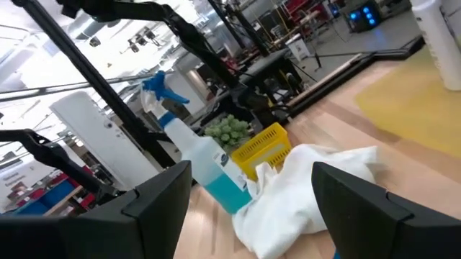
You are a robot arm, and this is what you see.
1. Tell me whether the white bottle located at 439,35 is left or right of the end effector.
Right.
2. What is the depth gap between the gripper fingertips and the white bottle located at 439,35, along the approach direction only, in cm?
28.1 cm.
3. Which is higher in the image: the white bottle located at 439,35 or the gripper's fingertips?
The white bottle located at 439,35.
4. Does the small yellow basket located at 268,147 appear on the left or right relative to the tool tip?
Right.
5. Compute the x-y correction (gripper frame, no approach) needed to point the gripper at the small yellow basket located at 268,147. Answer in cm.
Right: 7.2 cm and down: 16.7 cm.
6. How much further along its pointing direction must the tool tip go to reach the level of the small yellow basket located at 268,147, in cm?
38.9 cm.
